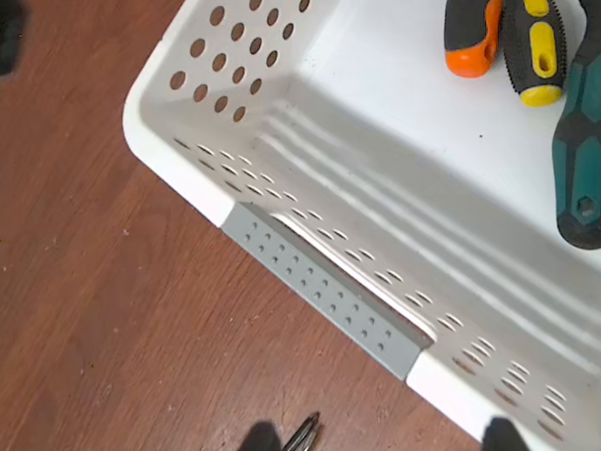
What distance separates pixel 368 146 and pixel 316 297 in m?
0.103

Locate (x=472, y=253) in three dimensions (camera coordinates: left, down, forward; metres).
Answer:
(-0.076, 0.011, 0.254)

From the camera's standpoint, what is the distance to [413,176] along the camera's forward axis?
0.878ft

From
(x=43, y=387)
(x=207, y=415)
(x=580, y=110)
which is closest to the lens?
(x=580, y=110)

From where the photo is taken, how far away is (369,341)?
0.188 metres

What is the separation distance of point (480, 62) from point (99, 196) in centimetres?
22.0

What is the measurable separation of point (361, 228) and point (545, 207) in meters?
0.083

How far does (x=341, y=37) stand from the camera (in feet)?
0.948

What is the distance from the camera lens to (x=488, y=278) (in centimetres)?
25.0

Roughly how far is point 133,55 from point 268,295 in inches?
6.10

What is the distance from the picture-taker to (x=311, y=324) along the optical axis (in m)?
0.287

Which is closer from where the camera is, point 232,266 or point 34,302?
point 232,266

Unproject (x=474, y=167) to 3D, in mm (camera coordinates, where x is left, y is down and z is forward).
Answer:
(-78, -25, 256)

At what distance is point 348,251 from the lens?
0.242 meters

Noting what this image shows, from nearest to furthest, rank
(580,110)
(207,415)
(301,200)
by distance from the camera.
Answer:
(580,110) → (301,200) → (207,415)

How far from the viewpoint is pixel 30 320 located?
35.8cm

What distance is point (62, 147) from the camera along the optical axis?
0.362 meters

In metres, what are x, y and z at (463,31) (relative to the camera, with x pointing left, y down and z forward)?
(-0.070, -0.078, 0.238)

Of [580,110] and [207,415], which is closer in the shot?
[580,110]

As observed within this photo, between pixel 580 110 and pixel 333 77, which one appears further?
pixel 333 77

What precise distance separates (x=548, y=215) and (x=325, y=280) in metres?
0.108

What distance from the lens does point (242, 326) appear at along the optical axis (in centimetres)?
30.2

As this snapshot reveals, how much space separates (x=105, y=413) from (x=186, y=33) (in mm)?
190
